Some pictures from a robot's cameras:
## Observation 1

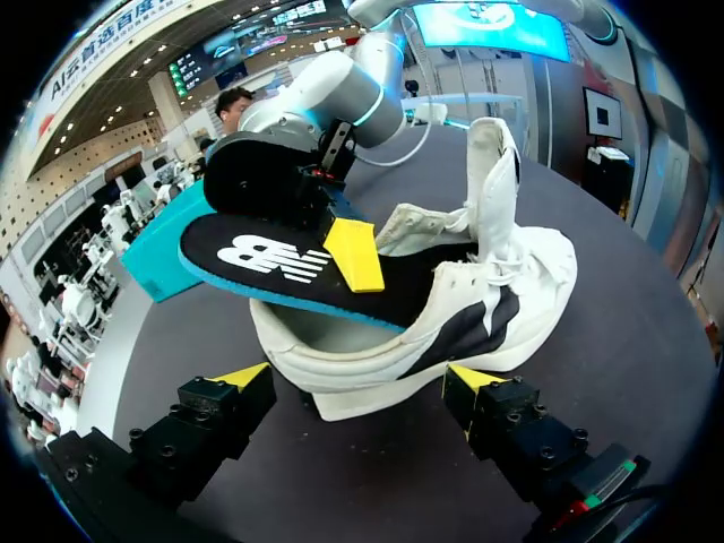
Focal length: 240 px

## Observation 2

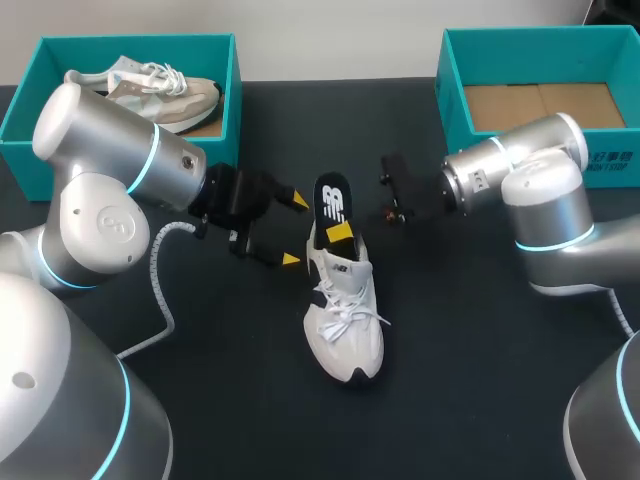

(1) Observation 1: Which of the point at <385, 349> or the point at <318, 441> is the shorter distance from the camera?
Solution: That's the point at <385, 349>.
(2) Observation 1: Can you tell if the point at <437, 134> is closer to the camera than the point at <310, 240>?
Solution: No
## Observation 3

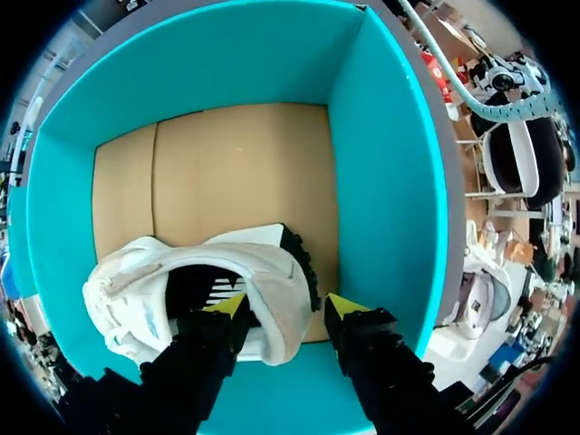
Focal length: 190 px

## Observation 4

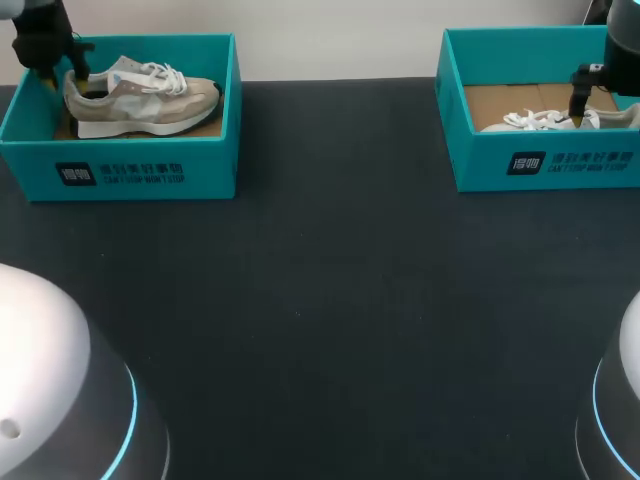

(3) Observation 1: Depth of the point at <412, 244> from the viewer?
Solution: About 16.5 centimetres.
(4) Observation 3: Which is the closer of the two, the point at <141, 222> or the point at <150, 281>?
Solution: It looks like the point at <150, 281> is nearer.
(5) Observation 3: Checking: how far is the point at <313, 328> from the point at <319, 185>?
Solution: About 16.2 centimetres, straight-line.
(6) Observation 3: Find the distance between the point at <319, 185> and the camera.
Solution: About 19.3 centimetres.
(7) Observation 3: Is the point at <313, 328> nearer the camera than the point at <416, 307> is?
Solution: No
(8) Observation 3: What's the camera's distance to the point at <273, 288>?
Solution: Around 8.8 centimetres.
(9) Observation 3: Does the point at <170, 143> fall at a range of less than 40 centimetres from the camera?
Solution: Yes
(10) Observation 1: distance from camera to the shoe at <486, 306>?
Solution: 13.0 centimetres.
